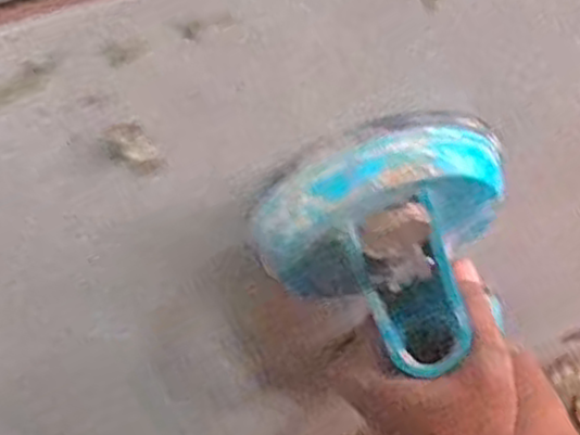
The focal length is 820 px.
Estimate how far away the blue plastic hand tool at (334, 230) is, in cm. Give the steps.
Edge pixels: (414, 113), (412, 379)
Real span parallel to the image plane ≈ 10.9 cm
Span in the image = √((414 - 412)² + (379 - 113)²) = 266 px
Distance from the camera = focal length × real span / span in the image = 820 × 10.9 / 266 = 33.6 cm
